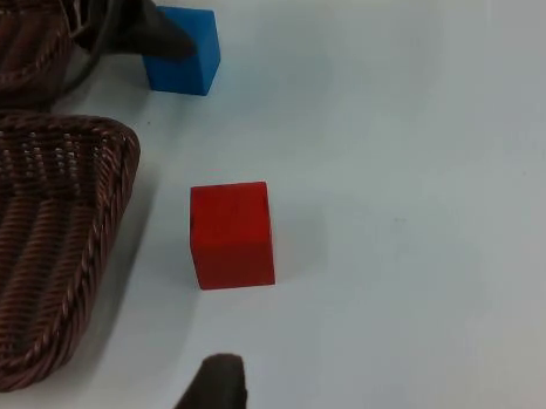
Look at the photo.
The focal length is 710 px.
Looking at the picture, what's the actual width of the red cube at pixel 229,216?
~4.9 cm
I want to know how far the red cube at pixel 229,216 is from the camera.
~44.2 cm
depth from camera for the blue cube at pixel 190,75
~57.6 cm
